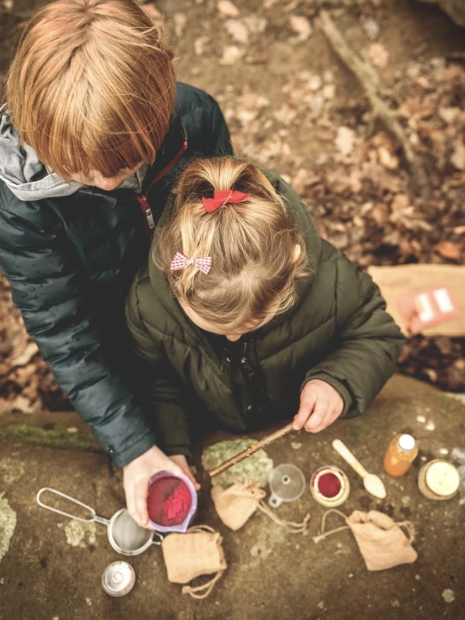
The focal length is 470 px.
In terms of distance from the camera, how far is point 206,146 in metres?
2.31

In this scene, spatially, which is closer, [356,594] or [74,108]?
[74,108]

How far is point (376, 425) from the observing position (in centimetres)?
241

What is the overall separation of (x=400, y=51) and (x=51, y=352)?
14.0 feet

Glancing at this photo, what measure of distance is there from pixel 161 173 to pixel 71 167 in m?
0.56

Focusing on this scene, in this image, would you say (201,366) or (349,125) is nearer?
(201,366)

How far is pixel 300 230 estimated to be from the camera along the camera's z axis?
5.98 ft

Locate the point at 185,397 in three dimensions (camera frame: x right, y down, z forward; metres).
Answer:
(-0.26, 0.49, 2.57)

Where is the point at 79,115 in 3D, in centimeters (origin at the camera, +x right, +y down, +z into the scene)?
(-45, -57, 137)

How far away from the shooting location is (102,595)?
2.01 m

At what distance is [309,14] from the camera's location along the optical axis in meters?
4.60

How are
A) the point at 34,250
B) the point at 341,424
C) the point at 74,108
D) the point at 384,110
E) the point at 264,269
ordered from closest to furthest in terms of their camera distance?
1. the point at 74,108
2. the point at 264,269
3. the point at 34,250
4. the point at 341,424
5. the point at 384,110

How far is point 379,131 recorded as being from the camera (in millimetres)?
4137

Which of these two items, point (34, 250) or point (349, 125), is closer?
point (34, 250)

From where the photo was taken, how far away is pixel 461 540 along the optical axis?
6.87 ft

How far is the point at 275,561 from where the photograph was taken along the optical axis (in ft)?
6.86

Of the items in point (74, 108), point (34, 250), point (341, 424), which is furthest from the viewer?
point (341, 424)

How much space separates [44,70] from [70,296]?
1.05 meters

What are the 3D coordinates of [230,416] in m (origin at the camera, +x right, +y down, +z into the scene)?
(-0.01, 0.56, 2.46)

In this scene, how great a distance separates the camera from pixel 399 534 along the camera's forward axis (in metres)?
2.05

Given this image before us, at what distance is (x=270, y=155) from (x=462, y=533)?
329 cm

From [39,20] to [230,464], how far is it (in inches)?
70.3

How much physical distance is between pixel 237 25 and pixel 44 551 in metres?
4.82
